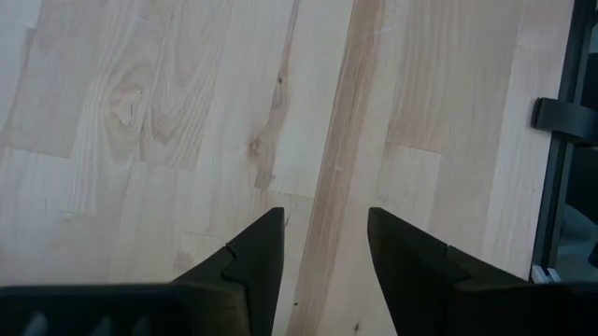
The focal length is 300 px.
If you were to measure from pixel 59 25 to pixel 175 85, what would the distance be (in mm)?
98

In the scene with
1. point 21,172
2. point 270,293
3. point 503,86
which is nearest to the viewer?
point 270,293

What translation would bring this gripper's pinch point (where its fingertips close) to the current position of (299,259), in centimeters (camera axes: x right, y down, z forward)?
(-1.2, 4.8, 12.2)

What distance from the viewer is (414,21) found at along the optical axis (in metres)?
0.245

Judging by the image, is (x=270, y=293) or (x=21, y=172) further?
(x=21, y=172)

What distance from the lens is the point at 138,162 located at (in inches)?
8.96

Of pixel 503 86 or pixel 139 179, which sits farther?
pixel 503 86

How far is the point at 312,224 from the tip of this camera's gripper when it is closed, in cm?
12.6

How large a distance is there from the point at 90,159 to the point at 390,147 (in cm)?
23.0

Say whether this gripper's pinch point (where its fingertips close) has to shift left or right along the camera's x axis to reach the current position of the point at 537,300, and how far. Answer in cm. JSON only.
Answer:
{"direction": "right", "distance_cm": 2.1}

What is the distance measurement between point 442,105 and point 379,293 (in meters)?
0.159

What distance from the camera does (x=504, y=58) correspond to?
0.249 m

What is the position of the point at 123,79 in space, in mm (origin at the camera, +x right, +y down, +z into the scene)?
(-136, -70, 229)

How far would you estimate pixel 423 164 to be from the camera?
241mm

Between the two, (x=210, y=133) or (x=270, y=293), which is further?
(x=210, y=133)

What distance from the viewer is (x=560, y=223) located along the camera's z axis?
24.6cm

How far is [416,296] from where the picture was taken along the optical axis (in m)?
0.072

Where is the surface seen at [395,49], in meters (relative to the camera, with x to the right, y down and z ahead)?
(0.076, -0.098, 0.243)

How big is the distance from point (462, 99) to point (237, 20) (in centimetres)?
19.2

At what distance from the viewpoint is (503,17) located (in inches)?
9.85

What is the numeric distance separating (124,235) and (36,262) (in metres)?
0.065

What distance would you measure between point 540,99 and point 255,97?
234mm

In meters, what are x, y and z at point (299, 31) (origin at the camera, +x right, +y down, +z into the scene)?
(-0.002, -0.111, 0.239)

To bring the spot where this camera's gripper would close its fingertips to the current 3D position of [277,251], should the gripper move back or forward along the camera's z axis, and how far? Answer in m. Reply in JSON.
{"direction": "back", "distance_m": 0.021}

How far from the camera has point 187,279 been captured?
0.200 ft

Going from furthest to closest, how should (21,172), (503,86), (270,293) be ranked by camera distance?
(503,86), (21,172), (270,293)

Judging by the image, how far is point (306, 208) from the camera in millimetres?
234
